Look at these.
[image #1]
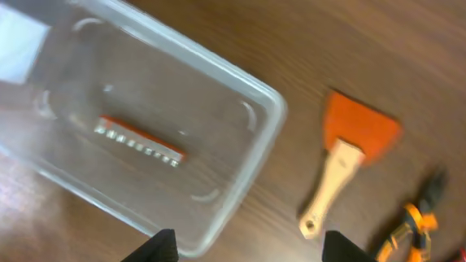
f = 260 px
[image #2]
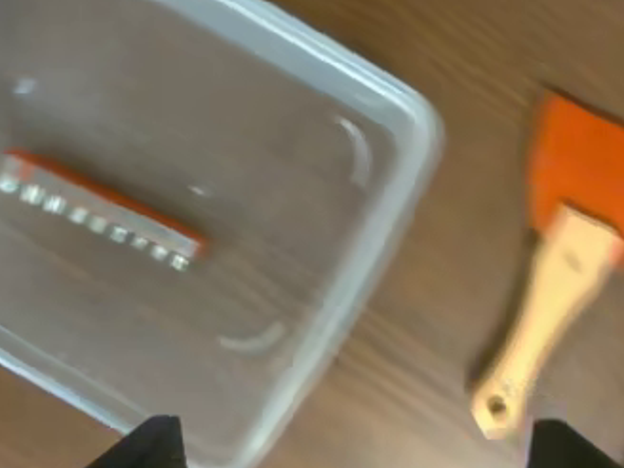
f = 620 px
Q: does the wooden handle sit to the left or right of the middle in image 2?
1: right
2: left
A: 1
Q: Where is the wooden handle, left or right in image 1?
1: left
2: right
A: 2
